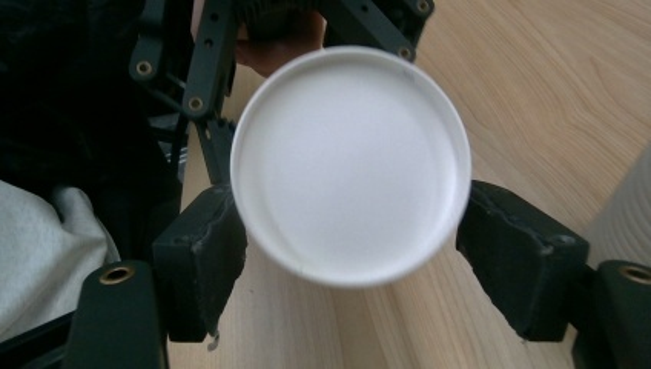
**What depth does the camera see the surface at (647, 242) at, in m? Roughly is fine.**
0.12 m.

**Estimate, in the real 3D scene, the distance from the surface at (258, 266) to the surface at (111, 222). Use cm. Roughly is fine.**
18 cm.

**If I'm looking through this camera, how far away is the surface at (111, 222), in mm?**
313 mm.

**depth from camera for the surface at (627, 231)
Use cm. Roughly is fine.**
12 cm.

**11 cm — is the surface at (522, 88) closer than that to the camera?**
No.

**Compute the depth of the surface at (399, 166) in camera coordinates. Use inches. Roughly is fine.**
3 in.

